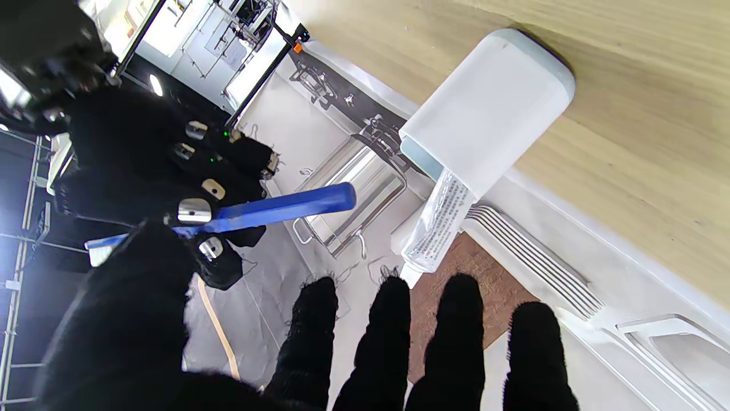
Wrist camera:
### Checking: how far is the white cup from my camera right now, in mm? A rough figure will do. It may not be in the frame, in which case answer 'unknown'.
244 mm.

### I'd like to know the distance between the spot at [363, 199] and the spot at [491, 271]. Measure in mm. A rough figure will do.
328 mm.

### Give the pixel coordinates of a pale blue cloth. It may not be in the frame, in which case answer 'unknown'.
unknown

